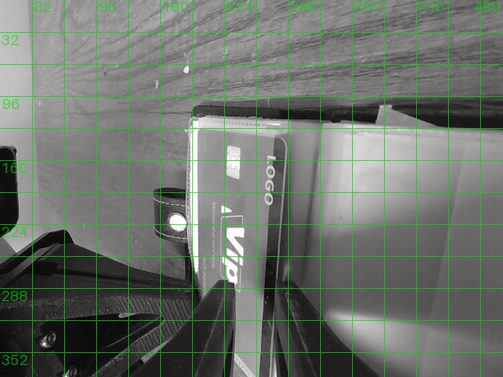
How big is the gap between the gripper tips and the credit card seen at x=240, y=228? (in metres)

0.024 m

